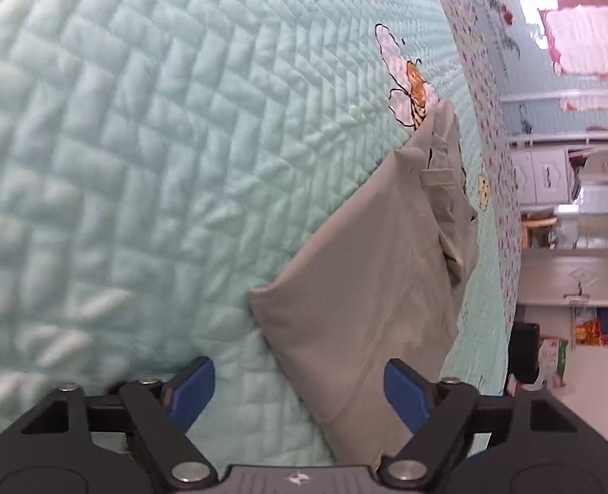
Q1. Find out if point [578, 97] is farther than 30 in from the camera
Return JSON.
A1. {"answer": true}

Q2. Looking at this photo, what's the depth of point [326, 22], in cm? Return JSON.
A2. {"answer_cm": 25.1}

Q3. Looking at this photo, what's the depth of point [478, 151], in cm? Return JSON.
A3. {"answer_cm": 71.6}

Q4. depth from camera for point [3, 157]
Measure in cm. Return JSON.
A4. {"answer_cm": 8.8}

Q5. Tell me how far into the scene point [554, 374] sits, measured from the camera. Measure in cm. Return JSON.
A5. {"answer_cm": 180.9}

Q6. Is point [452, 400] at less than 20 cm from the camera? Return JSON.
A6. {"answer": true}

